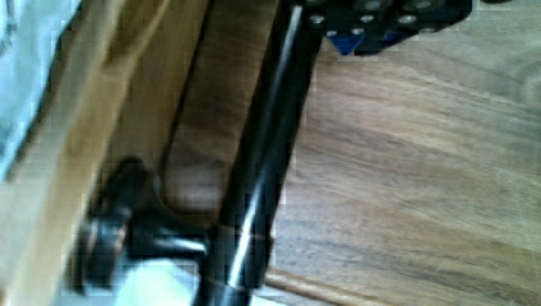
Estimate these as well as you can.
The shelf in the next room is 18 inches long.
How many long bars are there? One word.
One
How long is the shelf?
The shelf is 18 inches long.
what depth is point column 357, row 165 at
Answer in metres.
about 0.226m
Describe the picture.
A close-up shows a glossy black bar on a post in front of a brown wood-grain surface, with a pale wooden edge at the left and a dark mechanical part at the top.
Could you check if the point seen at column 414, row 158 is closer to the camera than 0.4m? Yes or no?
yes
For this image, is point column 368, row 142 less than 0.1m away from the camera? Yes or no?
no
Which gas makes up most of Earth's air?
Nitrogen
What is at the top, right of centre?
It is a black mechanical part with several metal screws, probably part of the gripper.
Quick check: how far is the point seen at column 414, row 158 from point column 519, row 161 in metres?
about 0.068m
